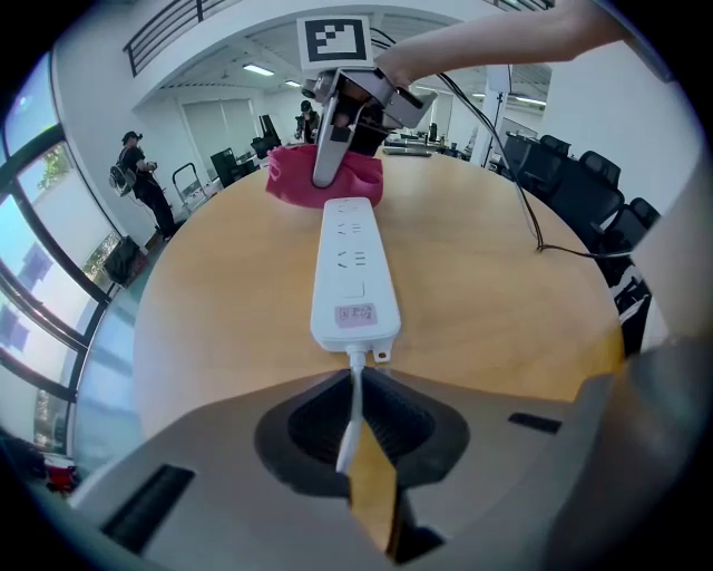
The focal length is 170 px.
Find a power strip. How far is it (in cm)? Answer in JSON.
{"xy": [355, 268], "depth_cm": 13.3}
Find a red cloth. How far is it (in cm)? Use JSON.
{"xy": [295, 180], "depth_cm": 17.3}
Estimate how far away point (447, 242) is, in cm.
20.0
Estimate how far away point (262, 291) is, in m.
0.16
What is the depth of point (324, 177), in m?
0.18
